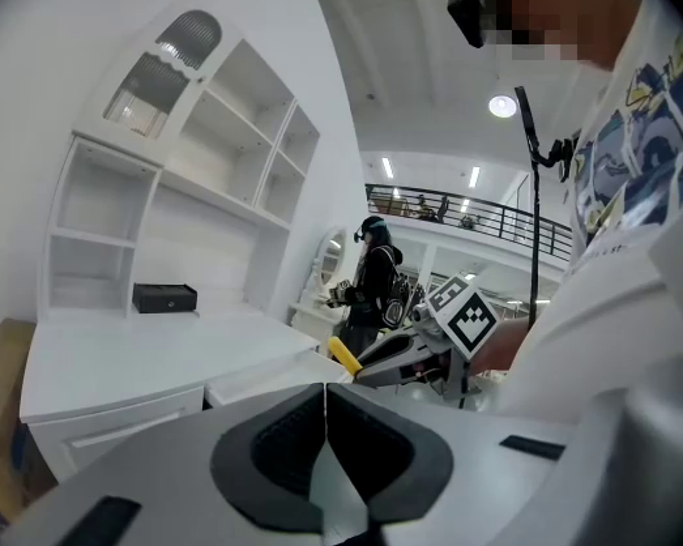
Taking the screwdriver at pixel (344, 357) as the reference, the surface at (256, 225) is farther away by 0.8 m.
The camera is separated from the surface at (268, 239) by 1.1 m.
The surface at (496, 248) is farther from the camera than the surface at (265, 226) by 2.2 m.
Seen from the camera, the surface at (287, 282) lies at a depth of 1.4 m.
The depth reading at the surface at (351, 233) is 2.3 m.
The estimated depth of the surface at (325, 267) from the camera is 2.0 m.
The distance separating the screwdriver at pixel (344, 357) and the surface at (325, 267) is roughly 1.8 m.
